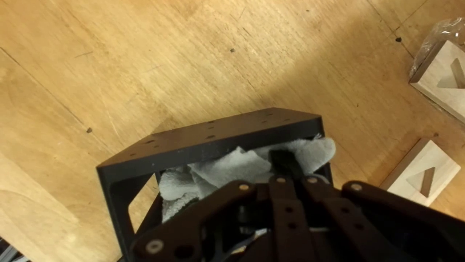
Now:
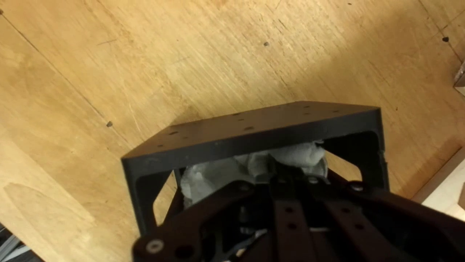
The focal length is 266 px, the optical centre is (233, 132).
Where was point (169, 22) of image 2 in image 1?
[141, 33]
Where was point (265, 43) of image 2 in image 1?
[231, 50]
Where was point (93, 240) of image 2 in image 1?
[79, 240]
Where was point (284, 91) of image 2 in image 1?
[251, 93]
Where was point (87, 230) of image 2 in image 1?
[72, 231]
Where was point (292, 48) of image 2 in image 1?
[257, 53]
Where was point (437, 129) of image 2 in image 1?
[396, 123]
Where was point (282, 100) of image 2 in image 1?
[251, 102]
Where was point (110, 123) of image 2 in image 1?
[90, 129]
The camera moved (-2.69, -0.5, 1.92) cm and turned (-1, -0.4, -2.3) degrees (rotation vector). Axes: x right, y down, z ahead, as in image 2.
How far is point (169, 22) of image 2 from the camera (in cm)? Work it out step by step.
In image 1: (141, 33)
Lens distortion: small
Corrected for the turn = (141, 33) rotated by (1, 0.4, 2.3) degrees = (147, 24)
Parallax in x = 147 - 169 = -22 px
Pixels from centre = 147 - 233 = -86 px
Depth = (focal length * move right - pixels from centre * move ahead) / parallax = (266 * (-2.69) - (-86) * 1.92) / (-22) = (-715.54 - (-165.12)) / (-22) = -550.42 / (-22) = 25.0 cm
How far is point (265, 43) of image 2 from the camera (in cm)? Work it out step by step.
In image 1: (231, 50)
Lens distortion: small
Corrected for the turn = (231, 50) rotated by (1, 0.4, 2.3) degrees = (236, 45)
Parallax in x = 236 - 265 = -29 px
Pixels from centre = 236 - 233 = 3 px
Depth = (focal length * move right - pixels from centre * move ahead) / parallax = (266 * (-2.69) - 3 * 1.92) / (-29) = (-715.54 - 5.76) / (-29) = -721.3 / (-29) = 24.9 cm
